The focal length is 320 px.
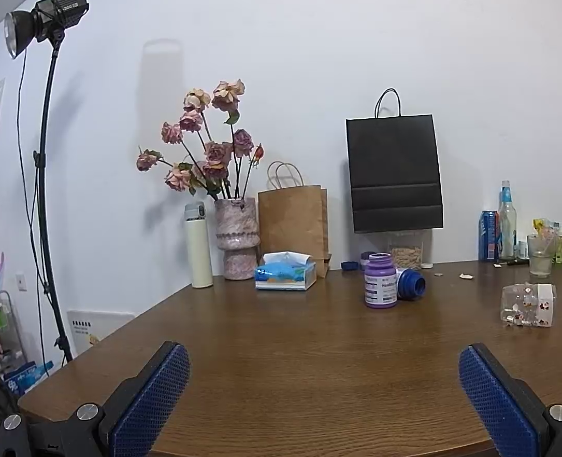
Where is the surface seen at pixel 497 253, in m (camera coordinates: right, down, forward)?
(0.685, 0.071, 0.843)

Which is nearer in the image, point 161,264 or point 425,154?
point 425,154

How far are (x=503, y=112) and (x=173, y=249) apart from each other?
1.24 m

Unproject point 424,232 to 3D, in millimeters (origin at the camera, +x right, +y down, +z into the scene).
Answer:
(448, 8, 924)

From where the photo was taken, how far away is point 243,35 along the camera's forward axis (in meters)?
0.97

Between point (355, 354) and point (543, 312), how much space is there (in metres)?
0.30

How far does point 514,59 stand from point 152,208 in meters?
1.42

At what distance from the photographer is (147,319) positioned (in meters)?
0.61

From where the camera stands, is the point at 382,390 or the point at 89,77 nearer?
the point at 382,390

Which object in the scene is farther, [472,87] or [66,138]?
[66,138]

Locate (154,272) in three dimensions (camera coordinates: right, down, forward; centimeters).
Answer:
(-46.1, 14.9, 108.3)

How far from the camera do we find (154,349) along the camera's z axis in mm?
454

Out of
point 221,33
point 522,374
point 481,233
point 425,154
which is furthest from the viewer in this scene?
point 221,33

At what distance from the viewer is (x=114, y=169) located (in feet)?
3.55

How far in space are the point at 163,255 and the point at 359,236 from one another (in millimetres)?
672

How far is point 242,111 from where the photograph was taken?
0.99 metres

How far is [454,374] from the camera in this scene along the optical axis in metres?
0.30

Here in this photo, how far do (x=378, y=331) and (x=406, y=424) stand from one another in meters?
0.23

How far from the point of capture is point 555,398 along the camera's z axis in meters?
0.19

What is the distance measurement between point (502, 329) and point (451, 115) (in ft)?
2.46

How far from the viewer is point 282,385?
336mm

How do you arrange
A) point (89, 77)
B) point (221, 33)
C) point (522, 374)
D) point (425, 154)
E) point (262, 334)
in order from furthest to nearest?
point (89, 77) > point (221, 33) > point (425, 154) > point (262, 334) > point (522, 374)

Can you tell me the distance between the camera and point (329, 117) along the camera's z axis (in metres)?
0.94
